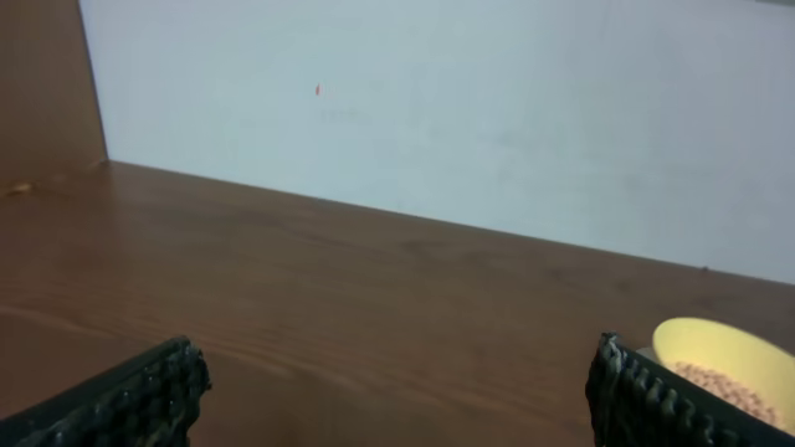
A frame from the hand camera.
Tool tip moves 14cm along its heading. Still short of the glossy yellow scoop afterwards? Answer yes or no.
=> Yes.
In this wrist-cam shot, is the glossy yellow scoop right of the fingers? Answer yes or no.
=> Yes.
